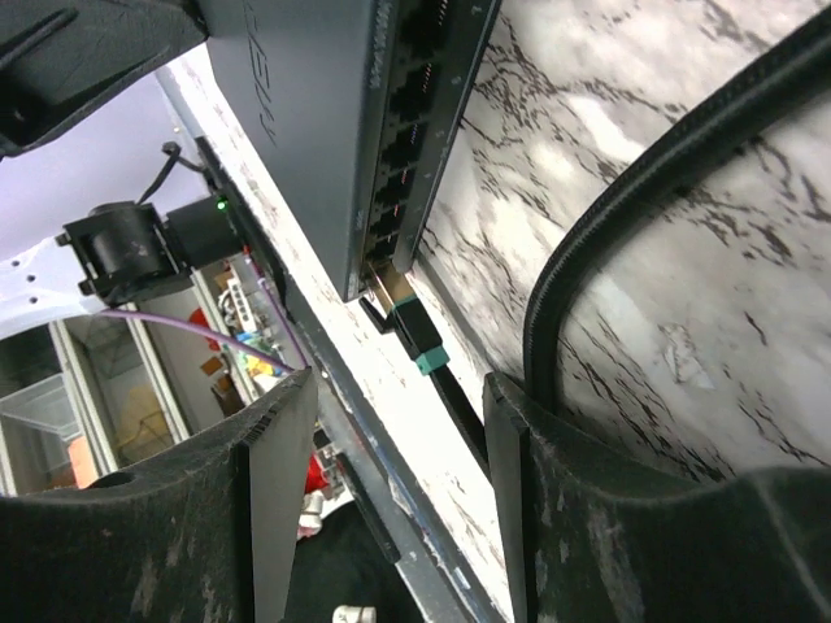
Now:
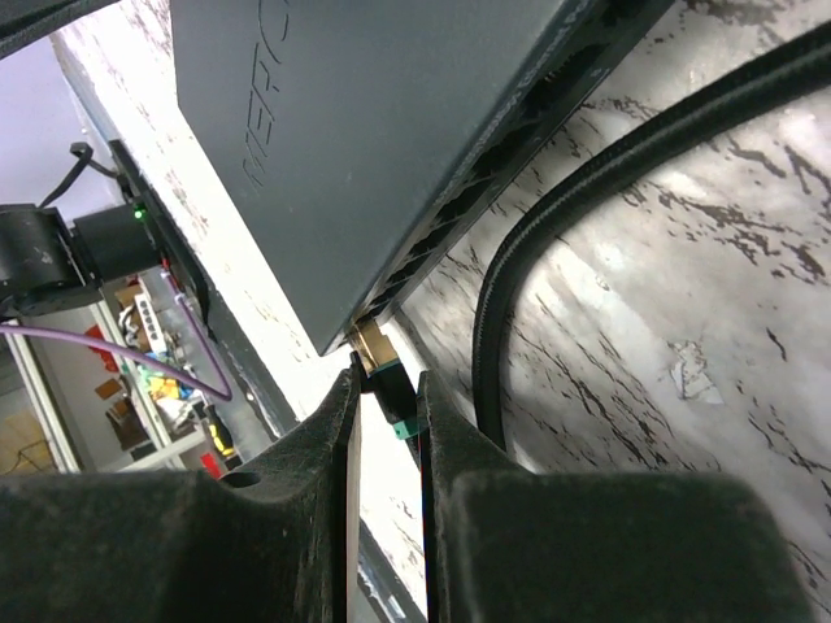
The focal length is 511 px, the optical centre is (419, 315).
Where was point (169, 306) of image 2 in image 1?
[256, 290]
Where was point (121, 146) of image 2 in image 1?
[205, 142]
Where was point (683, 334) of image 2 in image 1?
[671, 317]
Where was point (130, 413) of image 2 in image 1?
[231, 388]
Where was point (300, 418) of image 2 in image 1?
[366, 394]
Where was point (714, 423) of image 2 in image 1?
[708, 408]
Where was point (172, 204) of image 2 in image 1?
[248, 195]
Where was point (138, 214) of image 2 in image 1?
[221, 205]
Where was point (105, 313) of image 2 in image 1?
[207, 296]
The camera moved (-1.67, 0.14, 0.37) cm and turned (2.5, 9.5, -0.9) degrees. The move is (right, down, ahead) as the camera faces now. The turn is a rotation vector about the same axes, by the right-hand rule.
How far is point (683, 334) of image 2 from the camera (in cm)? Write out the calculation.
Same point in image 1: (671, 317)
Lens distortion: small
Corrected for the turn = (671, 317) rotated by (-2.5, -9.5, 0.9) degrees = (573, 342)
Disparity in x = 573 − 683 = -110 px
Pixels from centre = 573 − 419 = 154 px
Depth = (focal length × move right − pixels from centre × move ahead) / disparity = (511 × (-1.67) − 154 × 0.37) / (-110) = (-853.37 − 56.98) / (-110) = -910.35 / (-110) = 8.3 cm
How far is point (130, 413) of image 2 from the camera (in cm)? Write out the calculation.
Same point in image 1: (231, 388)
Lens distortion: small
Corrected for the turn = (231, 388) rotated by (-2.5, -9.5, 0.9) degrees = (124, 414)
Disparity in x = 124 − 130 = -6 px, too small to triangulate
Depth by eye ≈ 216.2 cm
